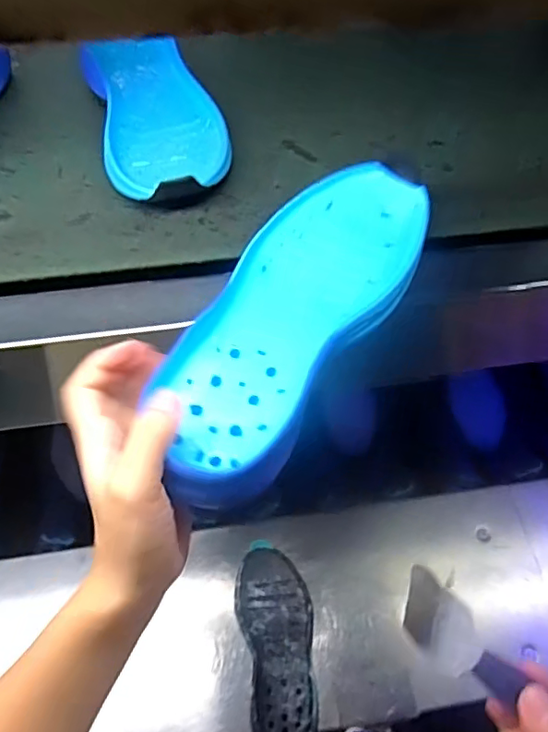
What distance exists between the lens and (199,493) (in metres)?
0.270

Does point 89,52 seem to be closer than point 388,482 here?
Yes

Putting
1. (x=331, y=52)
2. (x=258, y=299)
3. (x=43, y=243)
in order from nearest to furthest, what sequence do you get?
(x=258, y=299), (x=43, y=243), (x=331, y=52)

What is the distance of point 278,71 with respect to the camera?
53.6cm

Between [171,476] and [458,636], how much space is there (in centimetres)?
17.9

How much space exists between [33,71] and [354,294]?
1.266 feet

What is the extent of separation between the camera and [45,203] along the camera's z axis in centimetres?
41.9

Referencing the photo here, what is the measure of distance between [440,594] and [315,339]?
0.158 m

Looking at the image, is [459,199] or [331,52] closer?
[459,199]

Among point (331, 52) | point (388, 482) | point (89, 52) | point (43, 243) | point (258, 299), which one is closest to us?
point (258, 299)

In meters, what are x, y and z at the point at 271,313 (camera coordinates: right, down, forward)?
(-0.002, -0.031, 0.339)

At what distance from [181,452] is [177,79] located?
1.132 feet

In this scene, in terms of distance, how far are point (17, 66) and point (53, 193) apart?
0.183 metres

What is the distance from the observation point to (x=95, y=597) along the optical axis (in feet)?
0.851

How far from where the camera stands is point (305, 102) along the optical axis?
1.670 ft

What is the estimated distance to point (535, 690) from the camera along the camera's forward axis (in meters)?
0.275

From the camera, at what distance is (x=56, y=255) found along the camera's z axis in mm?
392

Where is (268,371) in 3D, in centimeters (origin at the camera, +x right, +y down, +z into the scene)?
(-0.3, 0.4, 31.5)

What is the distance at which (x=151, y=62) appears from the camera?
48.9 cm

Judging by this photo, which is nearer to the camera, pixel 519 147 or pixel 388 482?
pixel 519 147

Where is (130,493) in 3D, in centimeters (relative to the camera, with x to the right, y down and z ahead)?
(-6.3, 5.6, 24.4)

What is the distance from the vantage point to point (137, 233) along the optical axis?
40.4 centimetres

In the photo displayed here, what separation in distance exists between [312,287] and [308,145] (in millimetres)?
176
